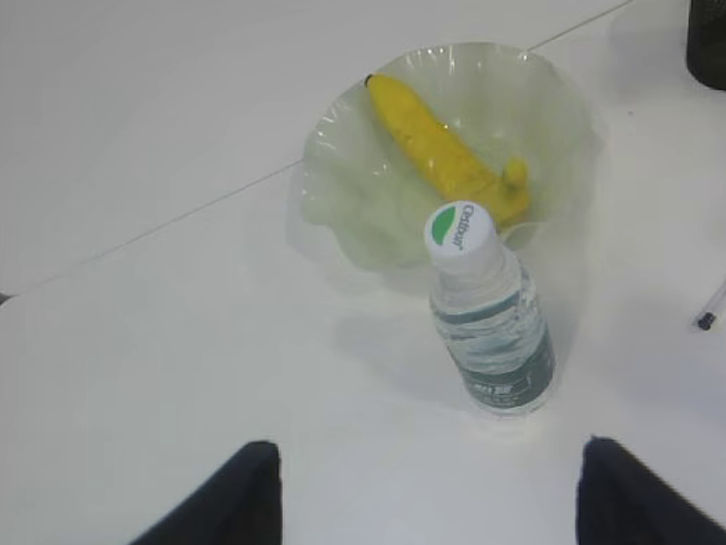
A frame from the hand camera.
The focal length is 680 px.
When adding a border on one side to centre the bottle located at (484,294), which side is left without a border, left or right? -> Left.
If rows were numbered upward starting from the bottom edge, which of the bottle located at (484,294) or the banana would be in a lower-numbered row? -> The bottle.
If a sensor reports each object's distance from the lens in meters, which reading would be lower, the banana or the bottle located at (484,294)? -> The bottle.
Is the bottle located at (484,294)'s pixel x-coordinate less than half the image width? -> No.
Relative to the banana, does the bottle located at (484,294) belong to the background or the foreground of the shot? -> The foreground.
